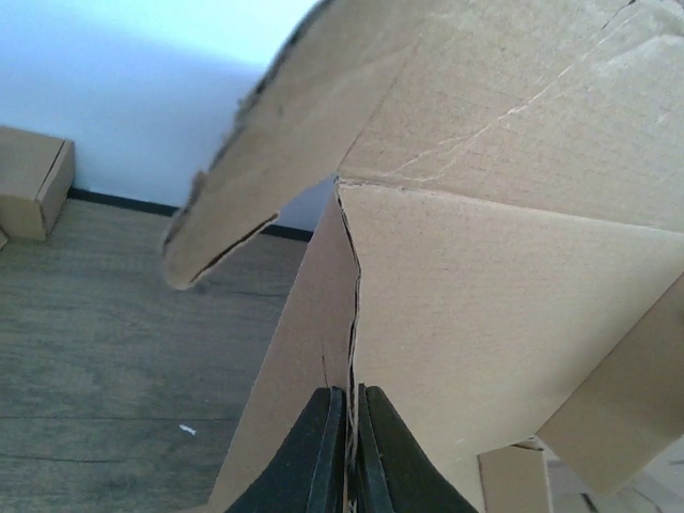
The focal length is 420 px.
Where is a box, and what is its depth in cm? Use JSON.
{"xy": [36, 162], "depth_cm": 39.3}
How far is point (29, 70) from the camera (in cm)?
36.7
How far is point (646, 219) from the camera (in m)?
0.189
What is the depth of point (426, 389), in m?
0.205
